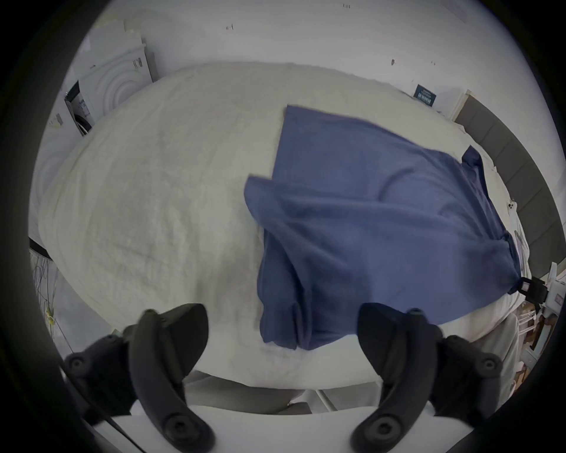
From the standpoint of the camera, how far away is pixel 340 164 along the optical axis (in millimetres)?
200

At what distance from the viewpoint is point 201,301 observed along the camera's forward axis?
122 mm

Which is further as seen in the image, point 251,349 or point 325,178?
point 325,178

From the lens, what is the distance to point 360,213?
6.00 inches

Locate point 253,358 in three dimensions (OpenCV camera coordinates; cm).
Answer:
(-2.5, 10.7, 10.7)

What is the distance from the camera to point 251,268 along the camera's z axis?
0.454ft

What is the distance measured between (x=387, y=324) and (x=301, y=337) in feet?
0.24

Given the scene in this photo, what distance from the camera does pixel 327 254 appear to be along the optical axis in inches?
5.39

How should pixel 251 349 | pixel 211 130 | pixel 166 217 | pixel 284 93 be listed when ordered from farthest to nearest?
1. pixel 284 93
2. pixel 211 130
3. pixel 166 217
4. pixel 251 349

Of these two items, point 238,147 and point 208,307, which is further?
point 238,147

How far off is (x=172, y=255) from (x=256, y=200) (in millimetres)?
100

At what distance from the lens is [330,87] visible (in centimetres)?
35.9

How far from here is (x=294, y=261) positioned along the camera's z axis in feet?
0.43

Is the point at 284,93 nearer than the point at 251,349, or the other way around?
the point at 251,349

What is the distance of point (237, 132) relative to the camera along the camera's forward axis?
219mm

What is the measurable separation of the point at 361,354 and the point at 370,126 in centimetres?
35.2

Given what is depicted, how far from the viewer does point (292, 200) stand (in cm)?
15.8

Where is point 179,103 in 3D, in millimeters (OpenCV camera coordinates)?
(-255, -302, 282)

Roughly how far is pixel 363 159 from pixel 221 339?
26.9 centimetres

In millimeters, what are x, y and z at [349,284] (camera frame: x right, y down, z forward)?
(56, 49, 130)

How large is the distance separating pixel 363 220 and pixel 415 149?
0.836ft

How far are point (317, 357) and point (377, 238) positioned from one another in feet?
0.40

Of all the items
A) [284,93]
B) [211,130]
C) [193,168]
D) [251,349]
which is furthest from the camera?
[284,93]
